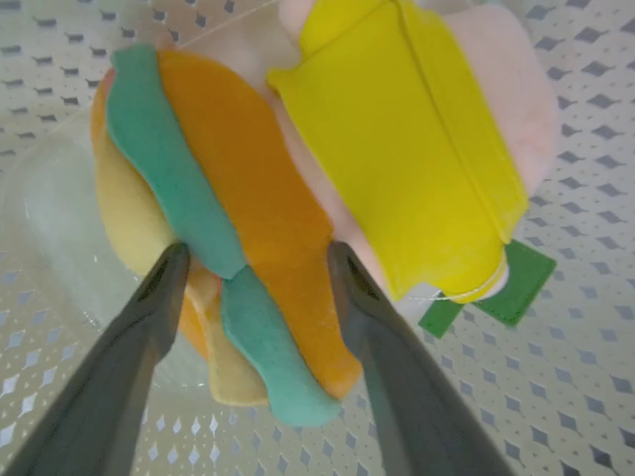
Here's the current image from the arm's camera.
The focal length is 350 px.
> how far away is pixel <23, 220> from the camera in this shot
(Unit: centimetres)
That's 15.2 cm.
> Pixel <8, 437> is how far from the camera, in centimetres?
Its depth is about 12.8 cm.
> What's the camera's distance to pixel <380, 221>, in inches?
I'd say 4.7 in.
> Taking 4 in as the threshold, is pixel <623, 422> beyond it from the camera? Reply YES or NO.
YES
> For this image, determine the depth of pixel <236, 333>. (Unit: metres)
0.104 m or so.
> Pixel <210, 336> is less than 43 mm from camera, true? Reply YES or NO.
NO
